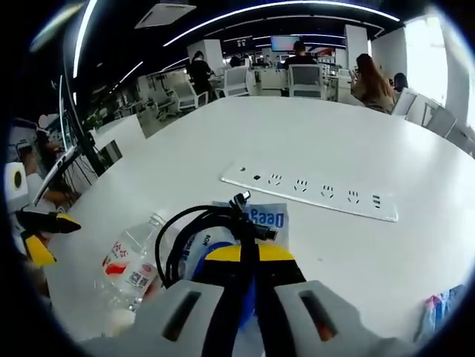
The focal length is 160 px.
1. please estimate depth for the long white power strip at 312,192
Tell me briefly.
Maybe 0.21 meters.
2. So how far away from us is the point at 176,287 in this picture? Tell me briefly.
The point at 176,287 sits about 0.05 meters away.
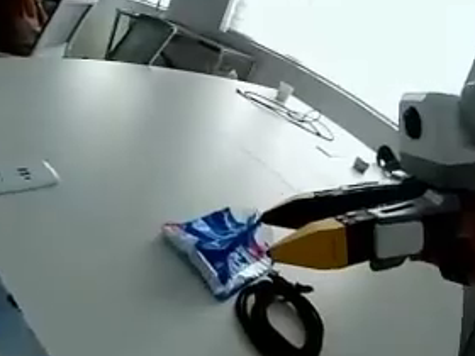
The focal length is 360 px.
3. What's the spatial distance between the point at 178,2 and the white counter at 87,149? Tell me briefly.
I get 2.83 meters.
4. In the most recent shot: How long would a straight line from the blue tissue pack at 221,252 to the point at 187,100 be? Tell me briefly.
It comes to 0.66 meters.
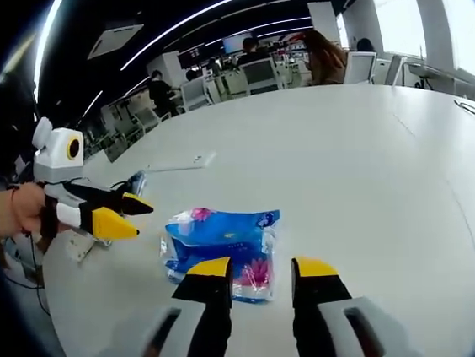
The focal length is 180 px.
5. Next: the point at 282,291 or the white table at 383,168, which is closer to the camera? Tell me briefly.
The closer one is the point at 282,291.
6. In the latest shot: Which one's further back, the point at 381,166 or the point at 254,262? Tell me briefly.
The point at 381,166 lies farther out.
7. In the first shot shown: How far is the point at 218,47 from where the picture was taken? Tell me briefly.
4.25 meters, roughly.
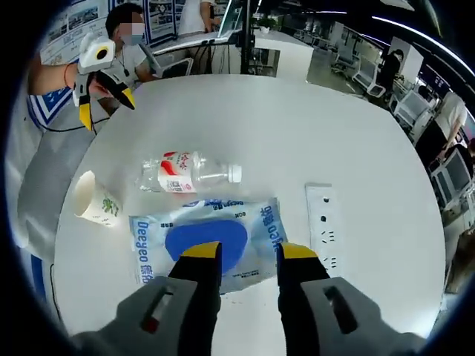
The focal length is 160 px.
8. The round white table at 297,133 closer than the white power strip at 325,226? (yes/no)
No.
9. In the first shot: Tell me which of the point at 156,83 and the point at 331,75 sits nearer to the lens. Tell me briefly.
The point at 331,75, I think.
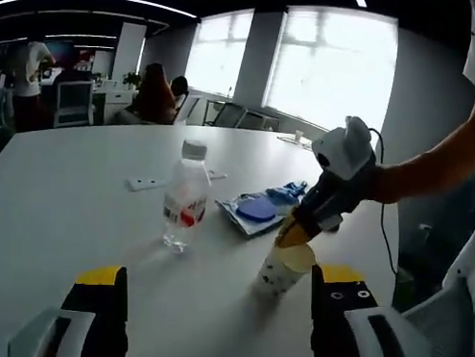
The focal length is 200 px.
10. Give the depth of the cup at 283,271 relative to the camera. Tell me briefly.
I'd estimate 0.23 meters.
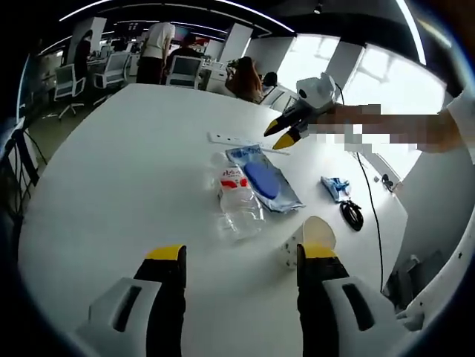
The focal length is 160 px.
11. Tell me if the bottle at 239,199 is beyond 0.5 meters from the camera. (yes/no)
No.
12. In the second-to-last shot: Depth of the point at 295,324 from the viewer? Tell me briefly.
The point at 295,324 sits about 0.23 meters away.
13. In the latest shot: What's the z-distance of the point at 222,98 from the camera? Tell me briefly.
The depth is 0.83 meters.
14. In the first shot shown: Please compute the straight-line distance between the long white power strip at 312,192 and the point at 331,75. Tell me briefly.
2.85 meters
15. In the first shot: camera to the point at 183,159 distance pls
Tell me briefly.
0.34 meters from the camera.
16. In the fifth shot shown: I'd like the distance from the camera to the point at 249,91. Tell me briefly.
3.04 meters or so.
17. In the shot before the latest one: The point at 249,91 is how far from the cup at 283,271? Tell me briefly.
3.19 meters or so.
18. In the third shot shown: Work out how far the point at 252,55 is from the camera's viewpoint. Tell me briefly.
2.04 meters, roughly.
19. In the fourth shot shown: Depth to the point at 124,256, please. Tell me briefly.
The point at 124,256 sits about 0.16 meters away.
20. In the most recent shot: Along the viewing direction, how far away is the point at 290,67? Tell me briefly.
Roughly 3.32 meters.
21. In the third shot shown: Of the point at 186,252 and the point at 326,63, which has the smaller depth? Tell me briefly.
The point at 186,252 is closer.
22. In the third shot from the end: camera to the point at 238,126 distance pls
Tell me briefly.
Close to 0.32 meters.
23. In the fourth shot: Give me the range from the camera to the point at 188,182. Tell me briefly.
Roughly 0.20 meters from the viewpoint.
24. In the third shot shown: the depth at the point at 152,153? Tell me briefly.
0.61 meters.
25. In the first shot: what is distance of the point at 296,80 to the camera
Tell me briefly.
I'd estimate 1.80 meters.
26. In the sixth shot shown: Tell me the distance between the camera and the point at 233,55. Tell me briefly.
Roughly 4.40 meters.
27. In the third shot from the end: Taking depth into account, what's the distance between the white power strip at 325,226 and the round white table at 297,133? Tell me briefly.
Straight line: 0.20 meters.
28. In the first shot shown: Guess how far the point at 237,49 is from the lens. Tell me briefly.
Looks like 2.55 meters.
